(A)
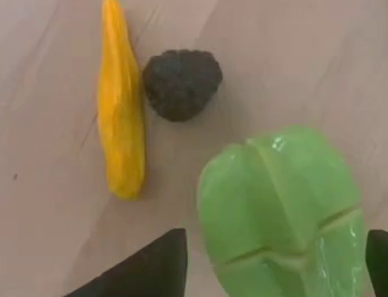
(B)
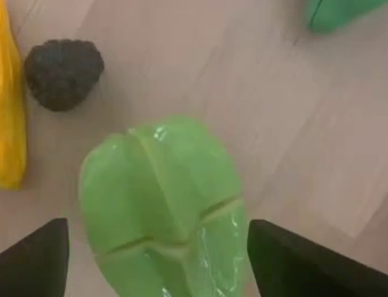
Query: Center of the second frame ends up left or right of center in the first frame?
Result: right
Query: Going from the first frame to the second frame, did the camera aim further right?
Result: yes
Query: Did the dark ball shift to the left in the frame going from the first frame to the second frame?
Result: yes
